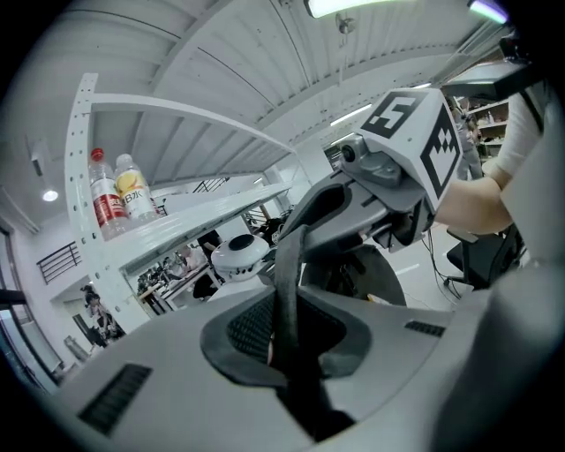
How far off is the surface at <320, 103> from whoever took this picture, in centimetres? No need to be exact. About 241 centimetres
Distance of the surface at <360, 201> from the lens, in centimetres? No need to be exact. About 10 centimetres
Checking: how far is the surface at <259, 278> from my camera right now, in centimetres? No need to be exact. About 62 centimetres
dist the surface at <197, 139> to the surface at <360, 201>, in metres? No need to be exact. About 0.83 metres
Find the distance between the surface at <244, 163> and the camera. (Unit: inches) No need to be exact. About 52 inches
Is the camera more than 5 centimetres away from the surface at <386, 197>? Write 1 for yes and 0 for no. 1
